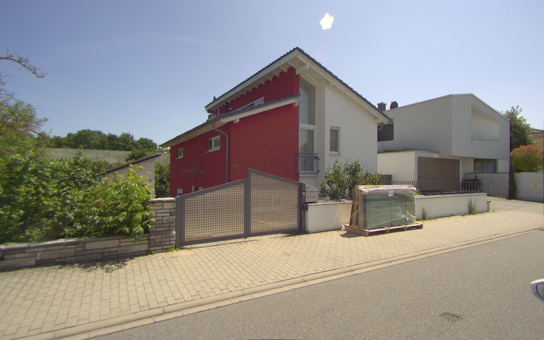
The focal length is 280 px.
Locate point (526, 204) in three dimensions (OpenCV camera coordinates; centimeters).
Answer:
(1300, 159, 1435)

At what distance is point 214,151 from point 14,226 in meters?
8.04

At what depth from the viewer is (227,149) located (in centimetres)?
1087

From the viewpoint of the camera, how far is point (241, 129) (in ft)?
36.4

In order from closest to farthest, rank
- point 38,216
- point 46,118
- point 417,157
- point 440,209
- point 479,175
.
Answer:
point 38,216, point 46,118, point 440,209, point 417,157, point 479,175

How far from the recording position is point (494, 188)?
1979 cm

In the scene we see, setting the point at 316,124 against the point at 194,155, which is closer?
the point at 316,124

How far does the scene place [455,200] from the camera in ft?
36.9

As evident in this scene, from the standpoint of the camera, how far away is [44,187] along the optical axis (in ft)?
16.6

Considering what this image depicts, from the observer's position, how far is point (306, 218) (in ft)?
23.6

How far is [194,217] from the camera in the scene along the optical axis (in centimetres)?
578

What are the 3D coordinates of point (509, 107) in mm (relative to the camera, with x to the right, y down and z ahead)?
(21368, -5625, 25381)

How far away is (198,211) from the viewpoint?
582cm

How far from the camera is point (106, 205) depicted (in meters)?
5.44

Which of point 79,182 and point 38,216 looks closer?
point 38,216

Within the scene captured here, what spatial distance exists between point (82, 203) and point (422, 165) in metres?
19.1

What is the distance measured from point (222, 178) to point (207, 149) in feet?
8.33

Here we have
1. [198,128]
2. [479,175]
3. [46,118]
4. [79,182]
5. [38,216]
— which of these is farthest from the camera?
[479,175]

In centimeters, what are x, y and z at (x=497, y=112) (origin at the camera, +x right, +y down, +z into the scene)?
(1860, -473, 2320)

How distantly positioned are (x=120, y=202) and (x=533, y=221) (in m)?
12.3

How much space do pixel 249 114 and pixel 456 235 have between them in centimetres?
792

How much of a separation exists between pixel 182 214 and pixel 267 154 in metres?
6.43
